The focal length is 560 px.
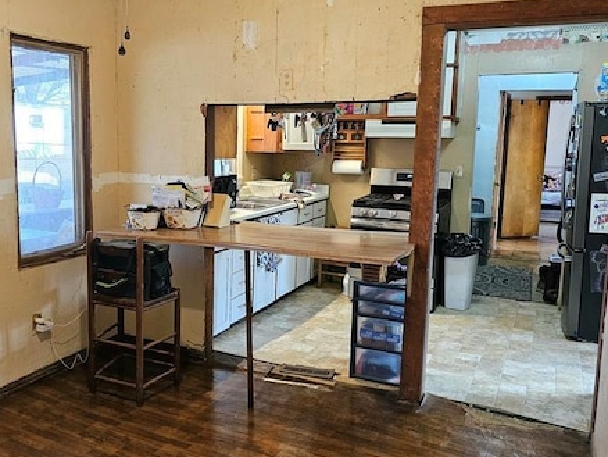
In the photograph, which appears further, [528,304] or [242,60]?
[528,304]

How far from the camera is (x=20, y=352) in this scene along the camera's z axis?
3180mm

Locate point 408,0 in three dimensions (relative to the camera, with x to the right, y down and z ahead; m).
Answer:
(0.55, -1.21, 3.03)

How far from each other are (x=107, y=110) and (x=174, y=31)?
688 mm

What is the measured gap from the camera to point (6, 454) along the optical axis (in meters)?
2.53

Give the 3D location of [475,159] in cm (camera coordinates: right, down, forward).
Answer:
(184, -76, 627)

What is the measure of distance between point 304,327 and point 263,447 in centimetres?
183

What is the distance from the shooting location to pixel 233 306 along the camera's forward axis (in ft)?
13.7

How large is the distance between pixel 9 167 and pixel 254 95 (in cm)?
148

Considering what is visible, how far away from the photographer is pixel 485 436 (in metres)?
2.94

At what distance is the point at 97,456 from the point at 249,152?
11.5 ft

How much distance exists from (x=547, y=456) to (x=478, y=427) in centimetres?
35

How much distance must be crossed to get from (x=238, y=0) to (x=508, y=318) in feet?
11.2

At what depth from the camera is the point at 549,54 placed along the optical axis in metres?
5.46

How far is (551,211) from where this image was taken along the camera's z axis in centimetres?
1044

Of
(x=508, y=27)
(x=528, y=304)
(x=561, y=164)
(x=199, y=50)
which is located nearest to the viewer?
(x=508, y=27)

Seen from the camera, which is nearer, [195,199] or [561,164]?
[195,199]

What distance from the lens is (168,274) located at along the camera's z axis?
3.29 metres

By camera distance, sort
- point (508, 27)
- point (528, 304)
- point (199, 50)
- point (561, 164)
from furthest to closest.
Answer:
1. point (561, 164)
2. point (528, 304)
3. point (199, 50)
4. point (508, 27)

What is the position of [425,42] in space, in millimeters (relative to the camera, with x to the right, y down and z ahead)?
(636, -983, 3017)

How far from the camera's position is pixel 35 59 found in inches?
126

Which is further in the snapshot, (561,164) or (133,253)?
(561,164)

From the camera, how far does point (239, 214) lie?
423 cm
